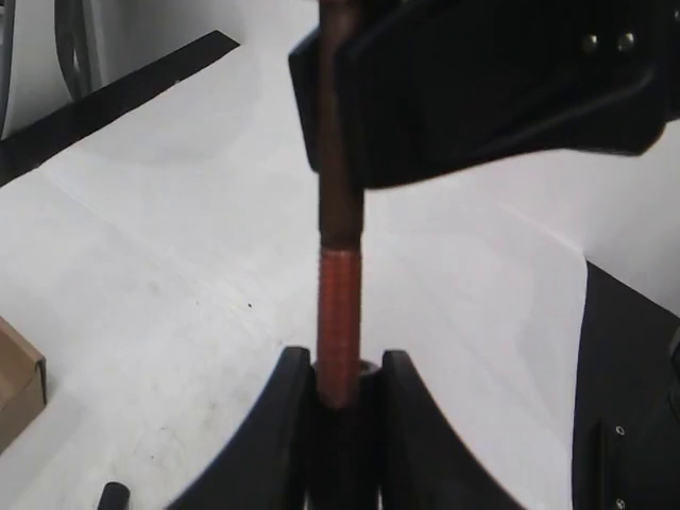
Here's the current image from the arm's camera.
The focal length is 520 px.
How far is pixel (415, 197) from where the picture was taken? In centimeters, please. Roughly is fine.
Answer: approximately 57 centimeters
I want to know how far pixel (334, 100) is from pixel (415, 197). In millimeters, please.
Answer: approximately 494 millimeters
